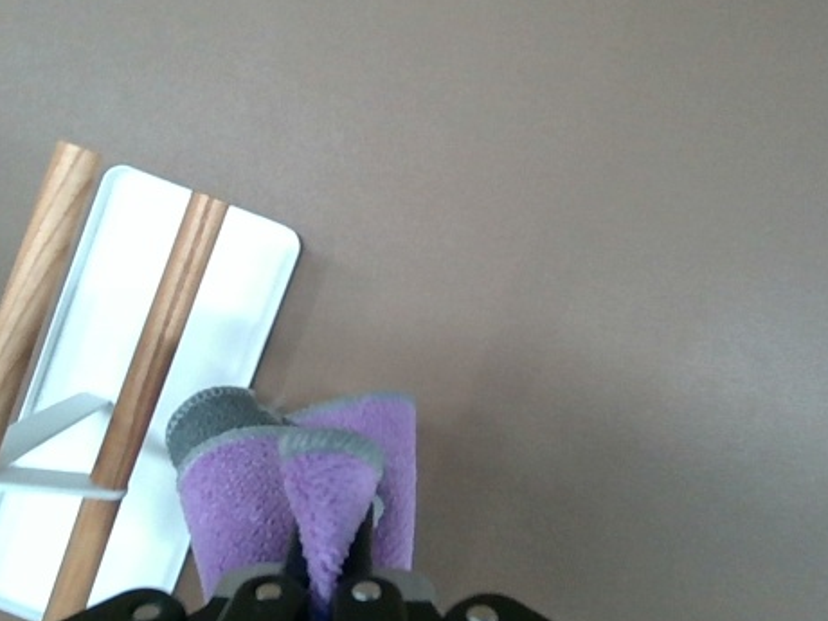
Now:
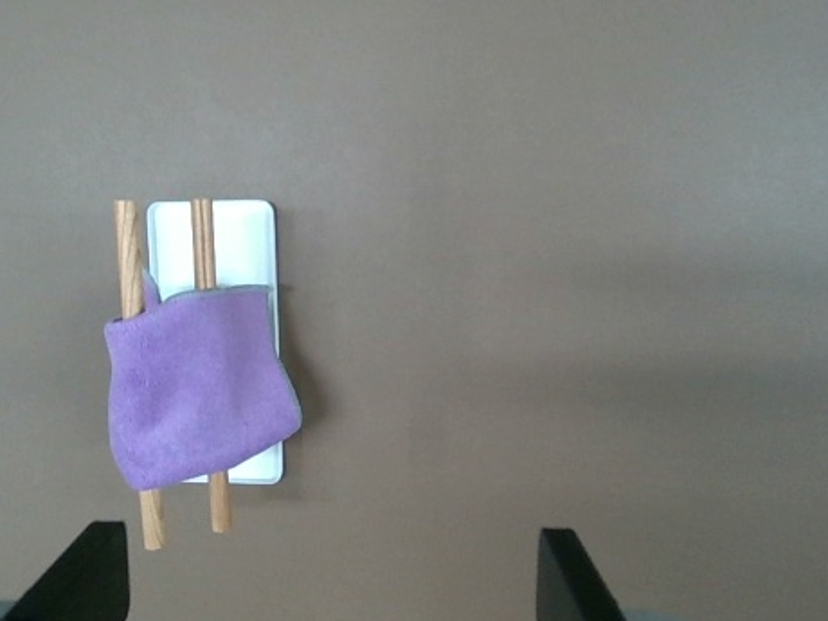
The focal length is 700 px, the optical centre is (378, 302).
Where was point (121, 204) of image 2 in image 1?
[71, 151]
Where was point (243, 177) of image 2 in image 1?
[274, 182]
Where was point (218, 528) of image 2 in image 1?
out of view
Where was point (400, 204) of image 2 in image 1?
[487, 314]
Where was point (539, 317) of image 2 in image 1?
[616, 549]
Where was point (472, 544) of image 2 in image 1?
out of view
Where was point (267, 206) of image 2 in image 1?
[294, 240]
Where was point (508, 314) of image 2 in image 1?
[576, 528]
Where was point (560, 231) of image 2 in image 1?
[693, 440]
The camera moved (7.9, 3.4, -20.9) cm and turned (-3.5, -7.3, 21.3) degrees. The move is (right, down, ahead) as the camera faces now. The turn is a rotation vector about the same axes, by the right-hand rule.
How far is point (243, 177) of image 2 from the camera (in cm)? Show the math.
Same point in image 1: (274, 182)
Lens distortion: small
Without the rotation = (274, 182) rotated by (3.5, 7.3, -21.3) degrees = (317, 170)
Shift in x = 317 - 243 = 74 px
Pixels from centre = 317 - 378 = -61 px
Depth = (focal length * move right - pixels from centre * move ahead) / shift = (700 * 7.9 - (-61) * (-20.9)) / 74 = (5530 - 1274.9) / 74 = 4255.1 / 74 = 57.5 cm
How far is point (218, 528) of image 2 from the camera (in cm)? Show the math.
Same point in image 1: out of view, so can't triangulate
Estimated depth: about 50.5 cm
